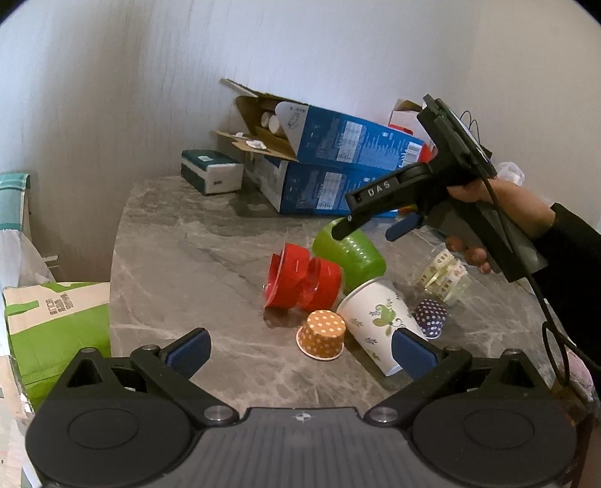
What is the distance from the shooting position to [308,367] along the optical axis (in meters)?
0.24

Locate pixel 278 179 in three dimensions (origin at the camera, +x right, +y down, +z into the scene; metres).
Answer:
(-0.039, -0.157, 0.487)

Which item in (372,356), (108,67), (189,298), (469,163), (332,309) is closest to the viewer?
(469,163)

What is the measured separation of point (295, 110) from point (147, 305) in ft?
1.15

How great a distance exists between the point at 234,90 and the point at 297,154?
11.29 inches

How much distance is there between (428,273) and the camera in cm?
37.0

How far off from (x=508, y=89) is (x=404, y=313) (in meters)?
1.10

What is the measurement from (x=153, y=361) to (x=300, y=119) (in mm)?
420

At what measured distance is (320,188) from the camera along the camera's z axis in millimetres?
507

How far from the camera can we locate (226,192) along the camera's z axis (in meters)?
0.54

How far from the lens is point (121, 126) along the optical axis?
463mm

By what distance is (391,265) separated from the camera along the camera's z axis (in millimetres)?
438

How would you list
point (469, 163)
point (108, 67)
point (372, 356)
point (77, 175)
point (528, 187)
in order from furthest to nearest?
point (528, 187)
point (77, 175)
point (108, 67)
point (372, 356)
point (469, 163)

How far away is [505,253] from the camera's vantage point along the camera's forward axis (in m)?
0.21

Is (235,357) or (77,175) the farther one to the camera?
(77,175)

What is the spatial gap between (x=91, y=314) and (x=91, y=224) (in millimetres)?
374

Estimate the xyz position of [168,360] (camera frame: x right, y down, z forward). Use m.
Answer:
(-0.050, 0.035, 0.093)

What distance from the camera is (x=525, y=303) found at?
438 mm

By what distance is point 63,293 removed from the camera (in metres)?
0.31

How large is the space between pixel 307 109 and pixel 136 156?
0.40m

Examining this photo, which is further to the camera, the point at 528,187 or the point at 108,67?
the point at 528,187

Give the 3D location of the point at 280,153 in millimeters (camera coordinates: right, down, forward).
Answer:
(-35, -201, 469)

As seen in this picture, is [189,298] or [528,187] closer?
[189,298]
